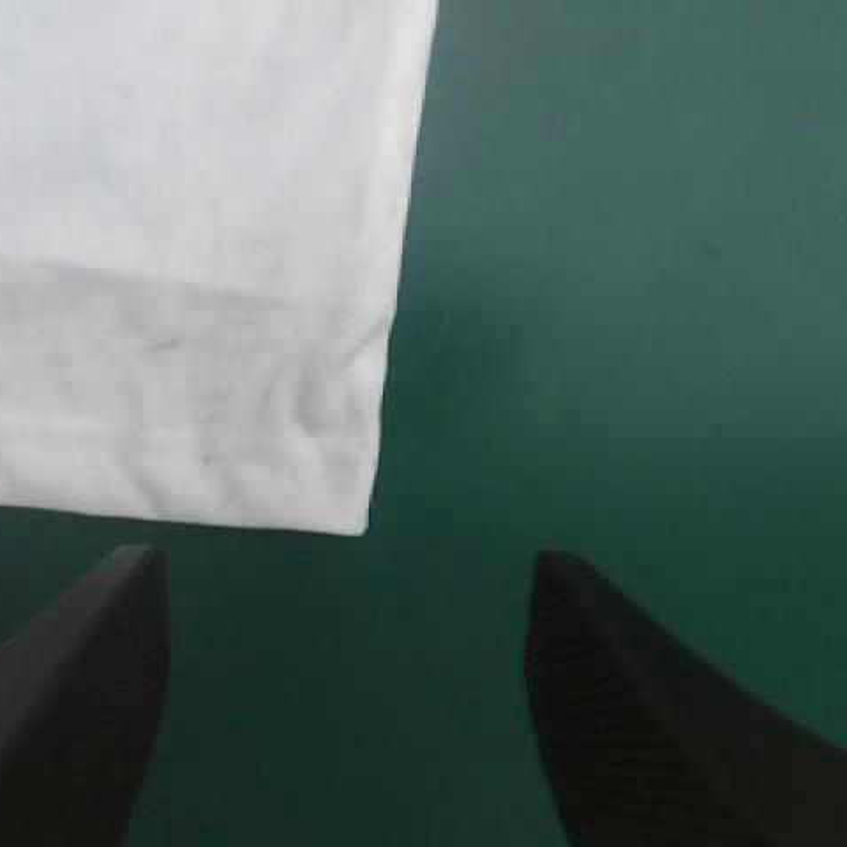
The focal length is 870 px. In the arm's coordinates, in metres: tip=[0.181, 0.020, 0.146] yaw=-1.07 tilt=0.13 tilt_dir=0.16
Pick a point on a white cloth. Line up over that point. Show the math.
White cloth: at (90, 237)
Where the gripper would land: (331, 451)
Gap right in the image ≈ -0.050 m
Gap up in the image ≈ 0.046 m
Image right, in the arm's axes = (cos(yaw), sin(yaw)) = (cos(-1.07), sin(-1.07)) = (0.480, -0.877)
Image up, in the arm's axes = (-sin(yaw), cos(yaw)) = (0.877, 0.480)
Move = gap right * image right + gap up * image up = -0.050 * (0.480, -0.877) + 0.046 * (0.877, 0.480) = (0.016, 0.066) m
Goal = tip + move = (0.181, 0.020) + (0.016, 0.066) = (0.197, 0.086) m
Length of the move = sqrt(0.016^2 + 0.066^2) = 0.068 m
Lined up already (within 0.02 m)? 0.068 >= 0.02, so no
